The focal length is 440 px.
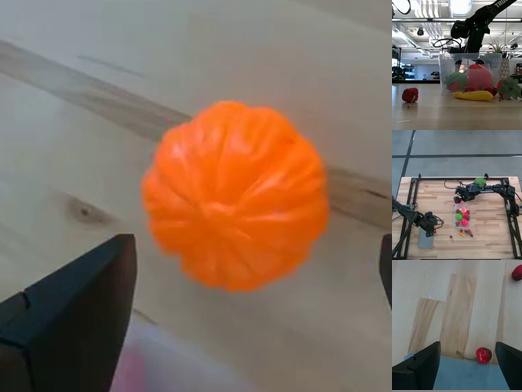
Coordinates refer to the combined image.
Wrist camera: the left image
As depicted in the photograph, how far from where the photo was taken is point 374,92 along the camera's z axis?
0.13 meters

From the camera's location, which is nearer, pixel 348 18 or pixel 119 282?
pixel 119 282

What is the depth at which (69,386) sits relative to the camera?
7.2 cm

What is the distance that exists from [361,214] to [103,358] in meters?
0.09

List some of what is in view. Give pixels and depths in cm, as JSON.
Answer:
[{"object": "orange ball", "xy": [234, 193], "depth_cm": 11.2}]

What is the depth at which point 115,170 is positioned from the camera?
16.2 cm

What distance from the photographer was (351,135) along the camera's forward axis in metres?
0.13

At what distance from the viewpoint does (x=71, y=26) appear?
6.18 inches

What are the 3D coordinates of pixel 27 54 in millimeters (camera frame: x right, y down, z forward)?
(-62, -52, 165)

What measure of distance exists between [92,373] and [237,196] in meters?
0.05

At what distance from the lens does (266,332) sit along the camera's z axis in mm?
154

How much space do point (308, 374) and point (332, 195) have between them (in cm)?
6.4

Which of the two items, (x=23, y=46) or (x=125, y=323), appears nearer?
(x=125, y=323)

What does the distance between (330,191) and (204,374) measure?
0.273 ft

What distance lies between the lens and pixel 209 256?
11.6cm

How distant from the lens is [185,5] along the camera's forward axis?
14.2 cm

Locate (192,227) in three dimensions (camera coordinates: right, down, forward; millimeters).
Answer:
(-1, 8, 115)

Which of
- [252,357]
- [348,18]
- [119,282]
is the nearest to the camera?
[119,282]
